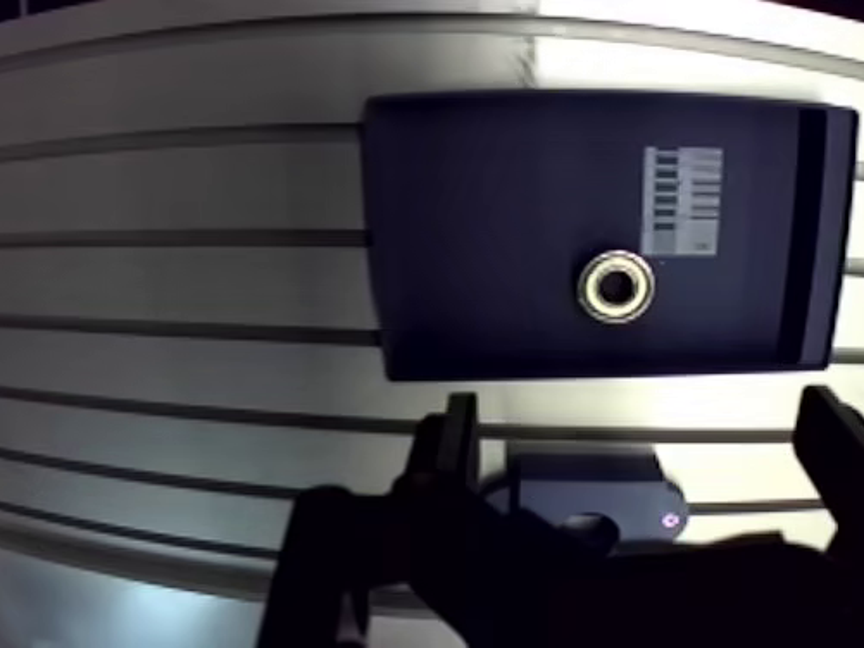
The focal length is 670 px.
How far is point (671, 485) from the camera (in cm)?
35.3
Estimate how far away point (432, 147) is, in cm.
27.8
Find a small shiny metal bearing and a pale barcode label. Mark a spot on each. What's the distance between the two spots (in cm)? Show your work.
Small shiny metal bearing: pixel (614, 286), depth ≈ 30.0 cm
Pale barcode label: pixel (683, 169), depth ≈ 28.3 cm
Offset across the image ≈ 6.0 cm
Depth offset = 30.0 − 28.3 = 1.7 cm
Straight-line distance = √(offset across the image² + depth offset²) = √(6.0² + 1.7²) = 6.2 cm
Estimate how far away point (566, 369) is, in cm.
30.2
